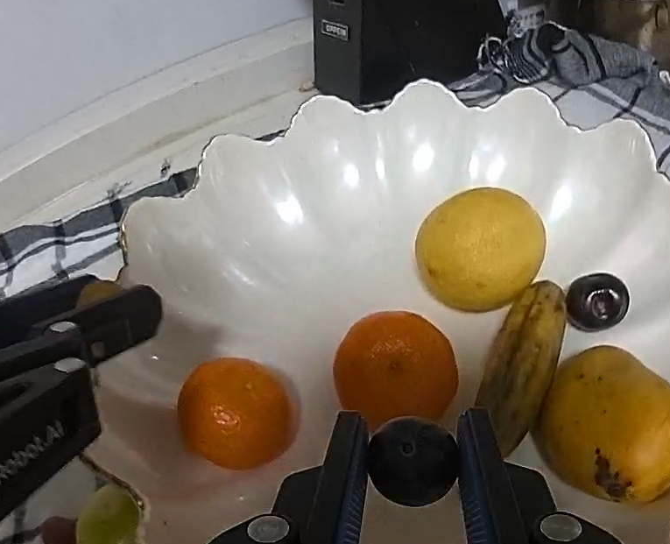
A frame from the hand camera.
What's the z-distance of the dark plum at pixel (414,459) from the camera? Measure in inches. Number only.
4.1
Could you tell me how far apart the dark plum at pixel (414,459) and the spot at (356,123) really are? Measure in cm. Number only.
23.6
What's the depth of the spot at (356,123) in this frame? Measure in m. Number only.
0.305
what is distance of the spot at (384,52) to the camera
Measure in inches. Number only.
15.7
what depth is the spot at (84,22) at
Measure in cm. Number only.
38.6
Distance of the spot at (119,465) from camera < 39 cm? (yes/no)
yes
